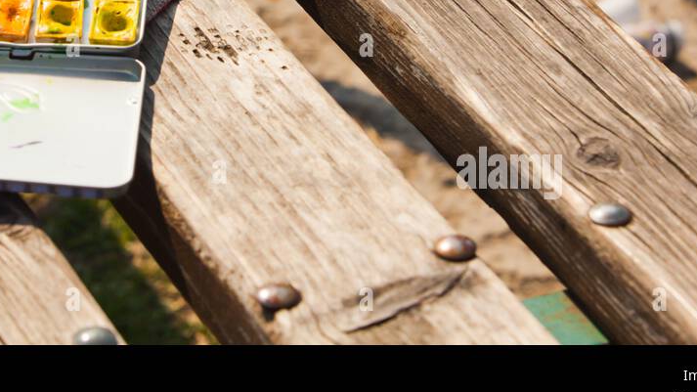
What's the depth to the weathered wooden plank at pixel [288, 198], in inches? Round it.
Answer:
33
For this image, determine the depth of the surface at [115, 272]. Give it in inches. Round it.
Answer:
57
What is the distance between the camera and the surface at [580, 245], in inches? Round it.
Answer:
33
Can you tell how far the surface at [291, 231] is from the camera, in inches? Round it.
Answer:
33
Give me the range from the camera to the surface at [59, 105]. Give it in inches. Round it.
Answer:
34
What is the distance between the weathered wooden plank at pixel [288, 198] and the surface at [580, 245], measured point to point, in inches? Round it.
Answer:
5
